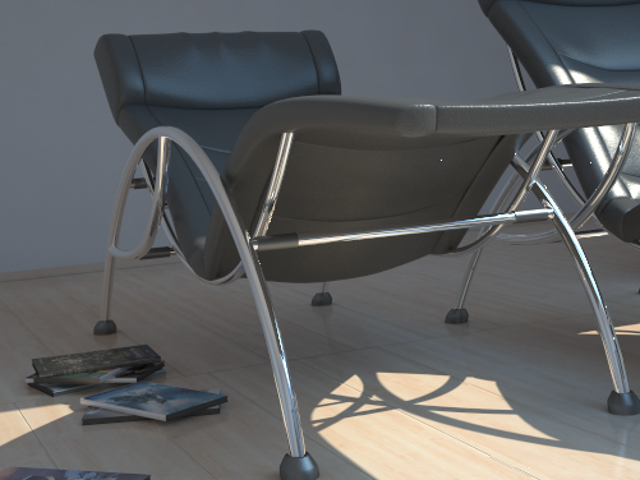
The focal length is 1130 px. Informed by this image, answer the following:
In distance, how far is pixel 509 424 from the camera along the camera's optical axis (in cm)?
241

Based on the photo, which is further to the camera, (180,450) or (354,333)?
(354,333)

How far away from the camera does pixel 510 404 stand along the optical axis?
8.42ft

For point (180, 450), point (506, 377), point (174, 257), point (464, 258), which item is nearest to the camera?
point (180, 450)

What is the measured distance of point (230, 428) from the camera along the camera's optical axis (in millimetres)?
2527

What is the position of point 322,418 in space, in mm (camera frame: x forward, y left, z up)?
(2559, -7, -399)

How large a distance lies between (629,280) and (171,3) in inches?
98.5

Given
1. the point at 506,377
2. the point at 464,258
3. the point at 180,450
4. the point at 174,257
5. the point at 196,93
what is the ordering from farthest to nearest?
the point at 174,257, the point at 464,258, the point at 196,93, the point at 506,377, the point at 180,450

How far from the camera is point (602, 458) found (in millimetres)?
2141

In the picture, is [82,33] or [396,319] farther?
[82,33]

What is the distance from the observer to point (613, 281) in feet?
13.5

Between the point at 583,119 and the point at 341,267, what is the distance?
1.03m

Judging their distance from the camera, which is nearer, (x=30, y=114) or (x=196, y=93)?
(x=196, y=93)

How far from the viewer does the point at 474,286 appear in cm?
421

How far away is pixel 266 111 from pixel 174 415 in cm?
77

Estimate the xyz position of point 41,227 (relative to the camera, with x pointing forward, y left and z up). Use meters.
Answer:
(5.16, 1.24, 0.06)

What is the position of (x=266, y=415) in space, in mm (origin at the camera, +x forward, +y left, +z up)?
(2612, 121, -400)

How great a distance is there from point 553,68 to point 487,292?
1.20 m

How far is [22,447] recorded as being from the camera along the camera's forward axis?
8.17 feet

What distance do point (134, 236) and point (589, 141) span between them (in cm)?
286

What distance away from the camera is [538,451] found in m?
2.21

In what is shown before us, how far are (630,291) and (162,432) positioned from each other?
1.99 meters

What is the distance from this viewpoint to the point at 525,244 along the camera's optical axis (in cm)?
312
